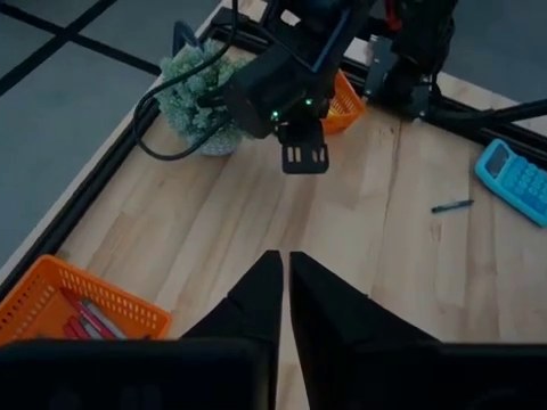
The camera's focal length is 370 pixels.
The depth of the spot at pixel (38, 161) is 138.5 centimeters.
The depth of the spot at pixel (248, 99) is 34.7 centimeters.
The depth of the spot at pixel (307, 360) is 8.7 centimeters.
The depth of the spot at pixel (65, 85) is 163.5 centimeters.
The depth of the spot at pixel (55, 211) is 44.4 centimeters.
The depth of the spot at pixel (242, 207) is 52.4 centimeters.
